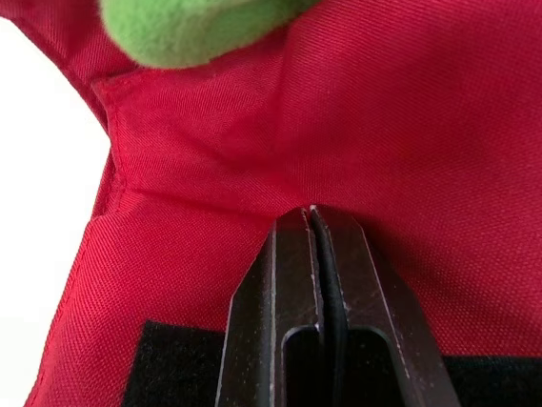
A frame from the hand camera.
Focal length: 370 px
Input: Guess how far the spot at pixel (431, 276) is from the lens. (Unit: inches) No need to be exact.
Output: about 3 in
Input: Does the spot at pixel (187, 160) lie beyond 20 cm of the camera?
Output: no
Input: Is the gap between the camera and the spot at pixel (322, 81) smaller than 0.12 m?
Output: yes
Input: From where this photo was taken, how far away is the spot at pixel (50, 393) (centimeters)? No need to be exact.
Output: about 8 cm
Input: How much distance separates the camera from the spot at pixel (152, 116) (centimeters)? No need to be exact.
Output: about 11 cm
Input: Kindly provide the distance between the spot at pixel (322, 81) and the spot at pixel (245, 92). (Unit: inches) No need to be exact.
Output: about 1 in
